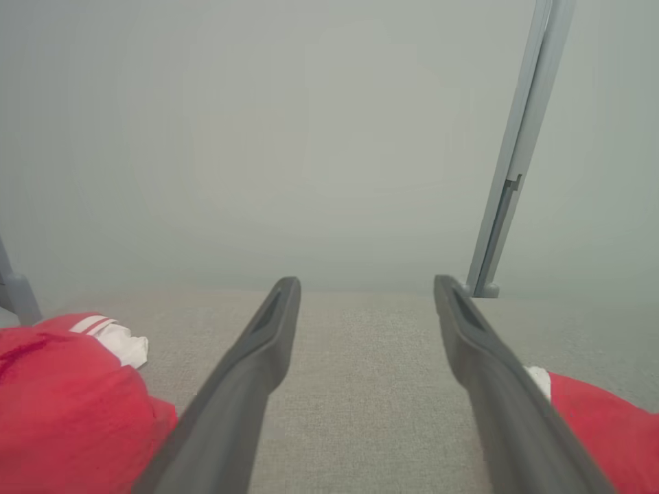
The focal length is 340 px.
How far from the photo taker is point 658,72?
1.842 ft

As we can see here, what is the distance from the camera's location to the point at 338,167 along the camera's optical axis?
0.648 m

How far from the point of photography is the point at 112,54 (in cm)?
57.2

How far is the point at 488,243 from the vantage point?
2.386 feet

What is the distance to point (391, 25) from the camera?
21.82 inches

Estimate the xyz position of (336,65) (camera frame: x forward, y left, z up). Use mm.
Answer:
(580, -12, 305)

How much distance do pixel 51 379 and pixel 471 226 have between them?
2.250ft

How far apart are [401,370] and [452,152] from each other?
1.561 ft

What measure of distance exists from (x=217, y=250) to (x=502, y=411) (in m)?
0.704

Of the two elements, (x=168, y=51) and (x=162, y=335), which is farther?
(x=168, y=51)

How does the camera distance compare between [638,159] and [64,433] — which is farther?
[638,159]

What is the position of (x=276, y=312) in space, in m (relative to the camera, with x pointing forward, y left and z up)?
(0.092, 0.014, -0.018)

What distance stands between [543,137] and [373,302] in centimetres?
50.3

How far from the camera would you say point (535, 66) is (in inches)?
22.90

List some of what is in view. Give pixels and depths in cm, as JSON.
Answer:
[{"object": "garment", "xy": [655, 438], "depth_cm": 20.8}]

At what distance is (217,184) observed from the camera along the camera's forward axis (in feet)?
2.165

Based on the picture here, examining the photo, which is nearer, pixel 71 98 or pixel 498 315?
pixel 498 315

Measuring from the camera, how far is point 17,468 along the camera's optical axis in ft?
0.610
